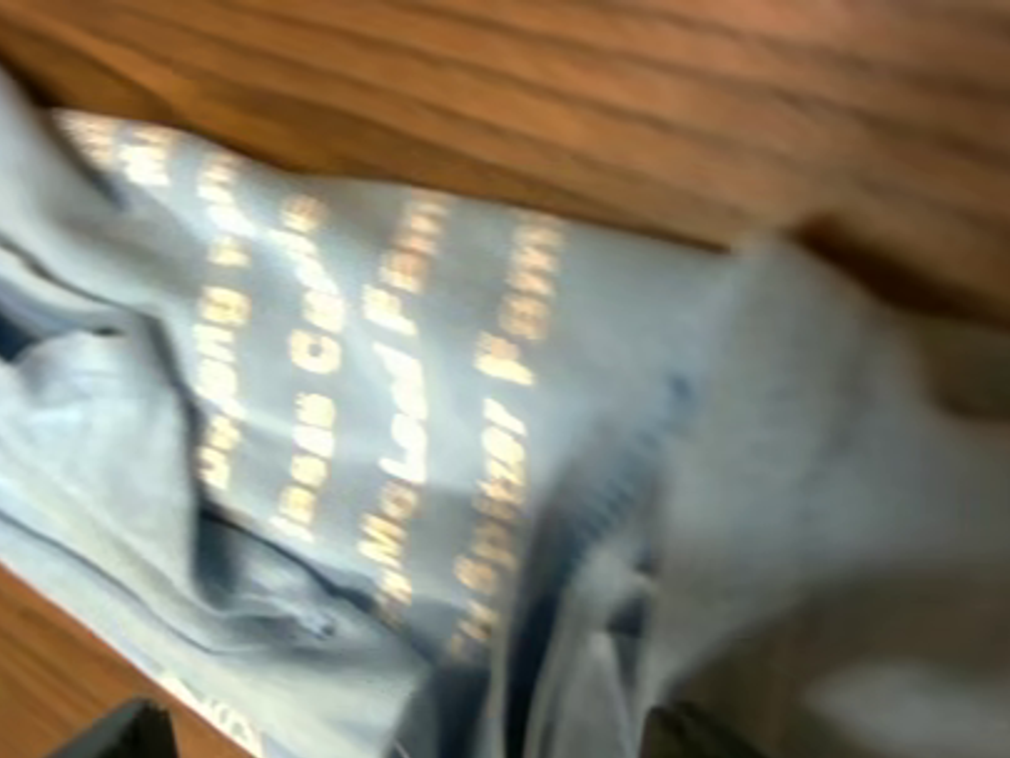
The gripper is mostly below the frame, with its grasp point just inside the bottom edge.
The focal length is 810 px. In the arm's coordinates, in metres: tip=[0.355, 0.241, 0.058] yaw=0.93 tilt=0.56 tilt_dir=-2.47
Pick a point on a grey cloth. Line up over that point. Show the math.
Grey cloth: pixel (470, 472)
Going straight down, the gripper lands at: (548, 593)
Gap right in the picture ≈ -0.020 m
Gap up in the picture ≈ 0.015 m
Picture right, in the arm's axes = (cos(yaw), sin(yaw)) = (cos(0.93), sin(0.93)) = (0.598, 0.802)
Picture up, in the arm's axes = (-sin(yaw), cos(yaw)) = (-0.802, 0.598)
Move = gap right × picture right + gap up × picture up = -0.020 × (0.598, 0.802) + 0.015 × (-0.802, 0.598) = (-0.024, -0.007) m
Goal = tip + move = (0.355, 0.241) + (-0.024, -0.007) = (0.331, 0.234) m
Length of the move = √((-0.024)² + (-0.007)²) = 0.025 m
Lined up to begin with (within 0.02 m)? 0.025 ≥ 0.02, so no
